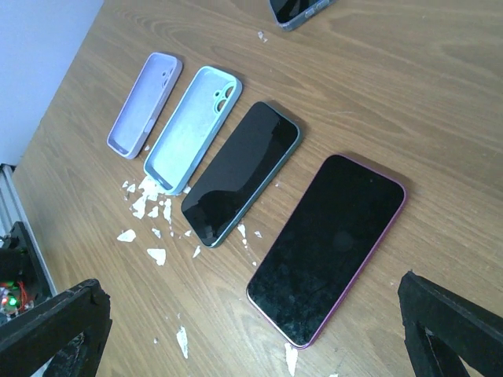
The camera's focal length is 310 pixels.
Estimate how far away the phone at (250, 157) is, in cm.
30.8
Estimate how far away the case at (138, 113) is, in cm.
42.8
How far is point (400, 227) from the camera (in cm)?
22.1
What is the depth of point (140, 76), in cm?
44.4
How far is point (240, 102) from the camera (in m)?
0.336
